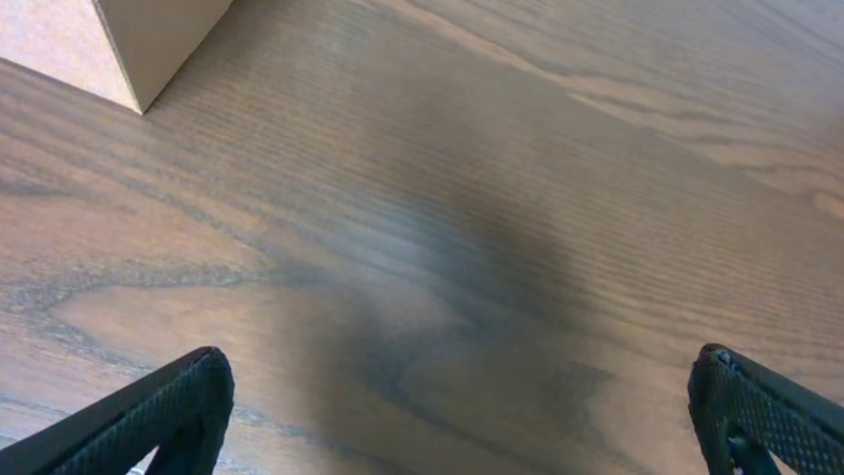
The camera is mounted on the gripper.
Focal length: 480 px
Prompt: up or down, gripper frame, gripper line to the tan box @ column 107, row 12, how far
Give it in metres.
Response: 0.065 up

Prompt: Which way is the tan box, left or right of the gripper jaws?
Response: left

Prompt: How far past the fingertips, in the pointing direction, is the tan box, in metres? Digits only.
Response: 0.121

